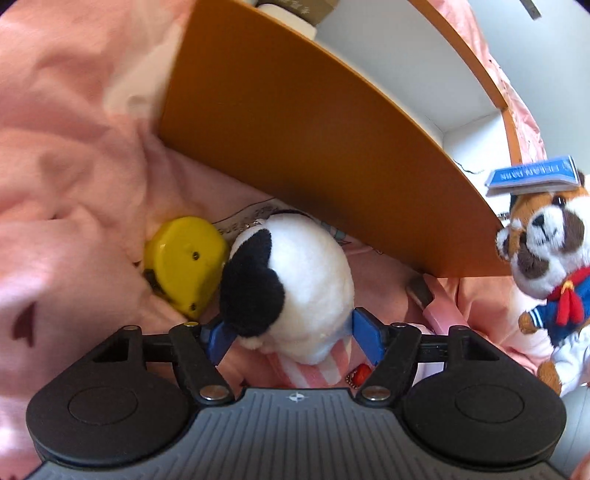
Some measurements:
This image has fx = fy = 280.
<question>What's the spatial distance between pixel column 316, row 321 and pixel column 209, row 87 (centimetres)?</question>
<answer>10.6 cm</answer>
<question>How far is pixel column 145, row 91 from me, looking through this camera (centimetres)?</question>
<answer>12.2 cm</answer>
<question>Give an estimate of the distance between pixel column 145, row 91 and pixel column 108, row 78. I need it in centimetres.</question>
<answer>2.8 cm</answer>
